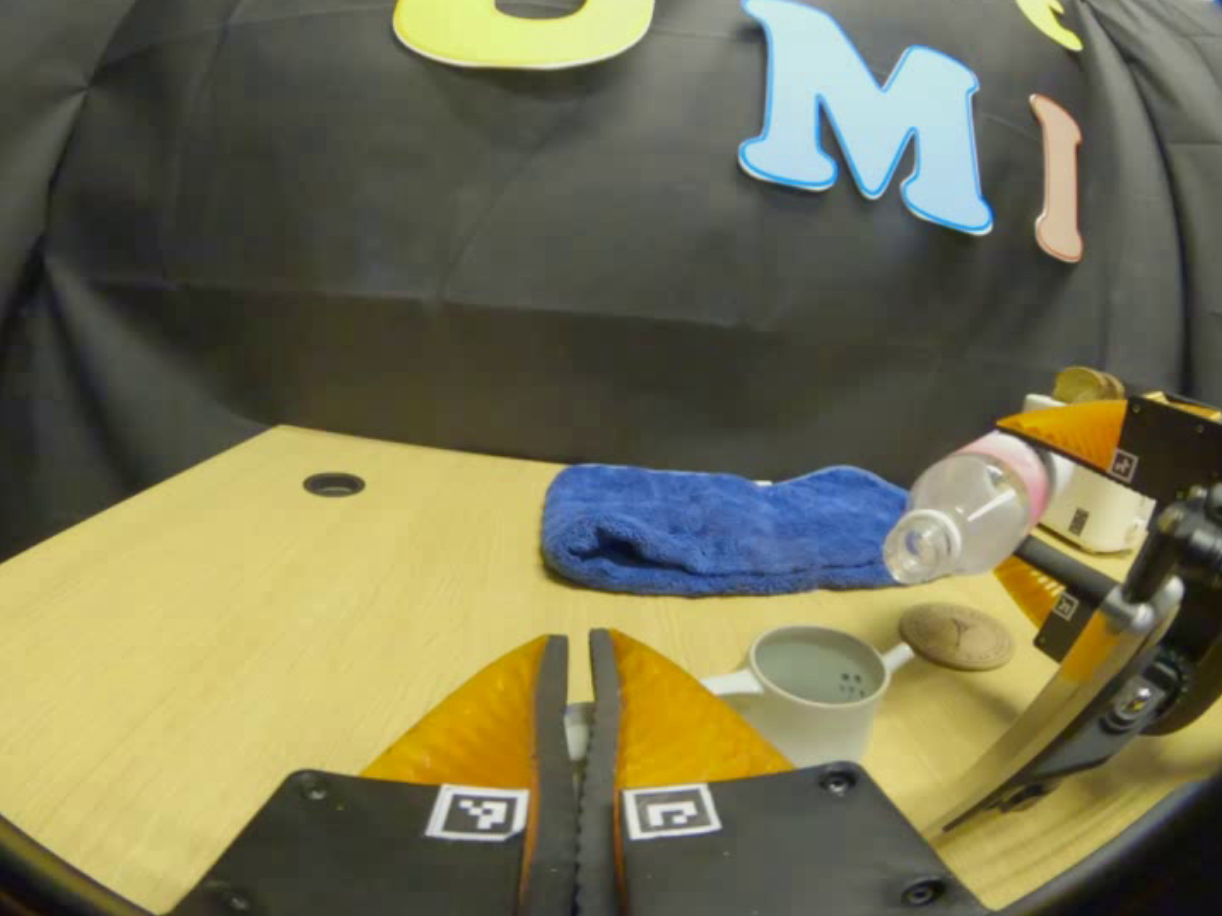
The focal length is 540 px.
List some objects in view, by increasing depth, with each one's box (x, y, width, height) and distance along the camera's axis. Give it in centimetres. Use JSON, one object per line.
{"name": "white mug", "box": [702, 625, 211, 142], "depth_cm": 21.0}
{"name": "blue towel", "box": [542, 465, 366, 131], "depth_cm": 36.7}

